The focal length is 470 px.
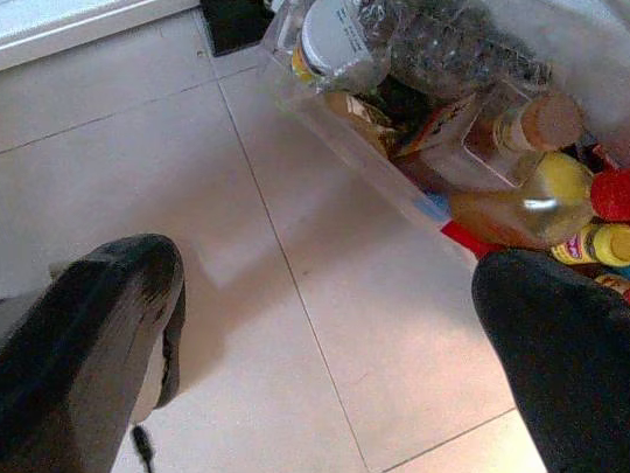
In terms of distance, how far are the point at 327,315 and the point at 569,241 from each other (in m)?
0.34

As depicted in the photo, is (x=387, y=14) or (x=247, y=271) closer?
(x=387, y=14)

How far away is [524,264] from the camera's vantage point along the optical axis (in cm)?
9.0

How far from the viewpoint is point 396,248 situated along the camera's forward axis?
66.0 centimetres

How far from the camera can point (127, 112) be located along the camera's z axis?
1.962 feet

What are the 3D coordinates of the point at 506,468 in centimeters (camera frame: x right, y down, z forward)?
(26.6, 32.2, 68.0)

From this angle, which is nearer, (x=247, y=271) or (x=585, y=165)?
(x=585, y=165)

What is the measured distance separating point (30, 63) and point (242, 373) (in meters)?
0.48

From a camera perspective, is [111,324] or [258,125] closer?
[111,324]

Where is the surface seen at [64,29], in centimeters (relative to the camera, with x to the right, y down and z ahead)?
(-31.5, -26.0, 56.9)

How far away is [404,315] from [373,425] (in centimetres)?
15.5

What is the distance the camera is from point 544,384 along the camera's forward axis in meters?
0.08

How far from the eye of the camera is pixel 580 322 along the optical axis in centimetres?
7.3

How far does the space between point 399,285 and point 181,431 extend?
1.143ft

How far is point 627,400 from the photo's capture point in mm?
65

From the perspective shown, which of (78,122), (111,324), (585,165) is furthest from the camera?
(78,122)

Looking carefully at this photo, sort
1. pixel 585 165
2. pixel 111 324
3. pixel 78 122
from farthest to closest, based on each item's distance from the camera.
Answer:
pixel 78 122 > pixel 585 165 > pixel 111 324

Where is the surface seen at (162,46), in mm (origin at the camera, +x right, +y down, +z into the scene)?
(-199, -248, 597)

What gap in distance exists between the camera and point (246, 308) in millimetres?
634

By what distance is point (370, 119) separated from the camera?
489 millimetres

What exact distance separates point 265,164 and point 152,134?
0.502ft

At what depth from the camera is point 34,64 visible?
1.875 ft

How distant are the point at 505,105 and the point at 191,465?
0.56m
